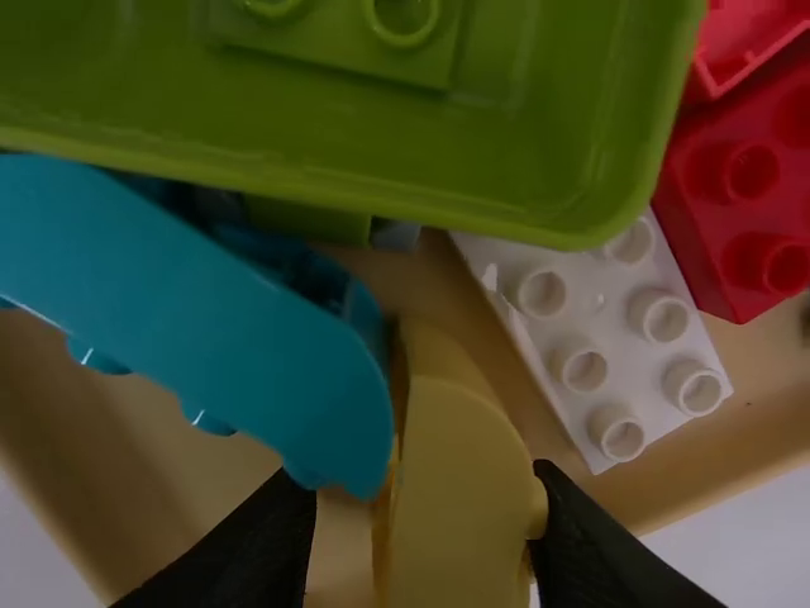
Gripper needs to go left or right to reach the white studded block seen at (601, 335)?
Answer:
right
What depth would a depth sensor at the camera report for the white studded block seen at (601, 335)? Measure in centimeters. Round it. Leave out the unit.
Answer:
9
